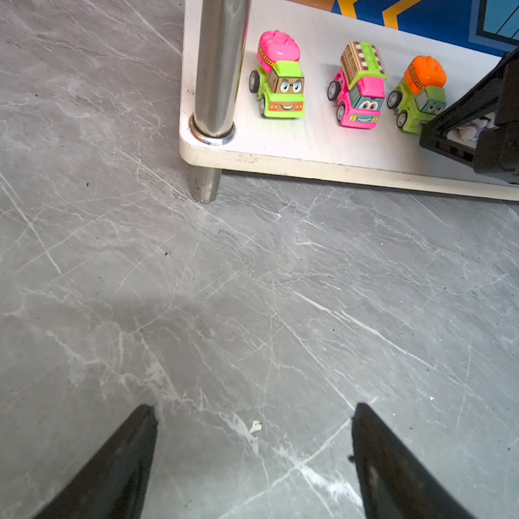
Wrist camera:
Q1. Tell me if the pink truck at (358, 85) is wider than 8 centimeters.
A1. no

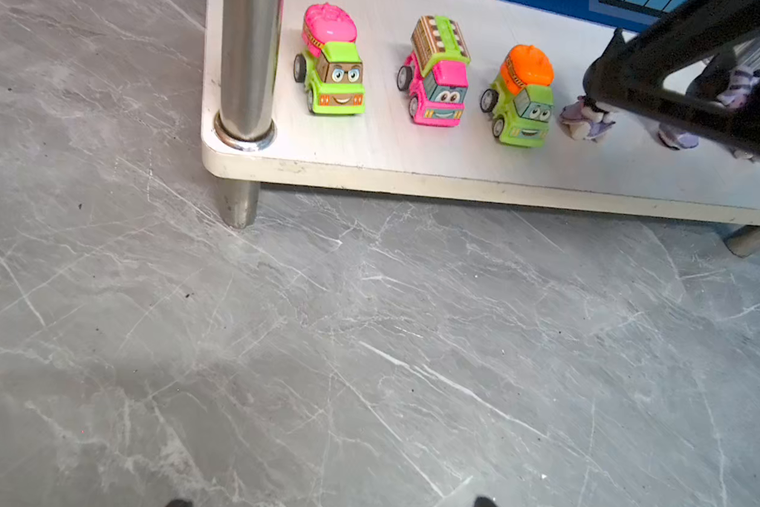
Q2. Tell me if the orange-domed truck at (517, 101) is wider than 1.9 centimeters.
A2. yes

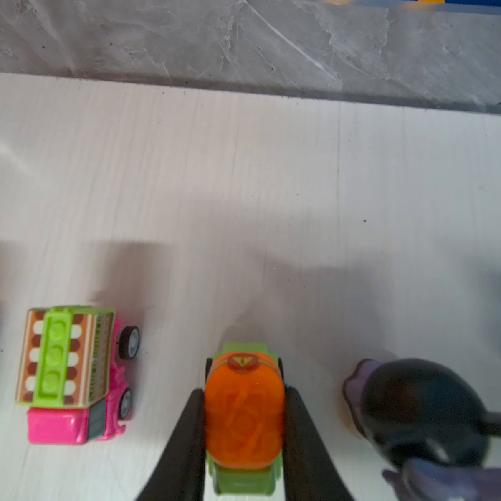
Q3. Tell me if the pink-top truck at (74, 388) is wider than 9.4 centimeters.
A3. no

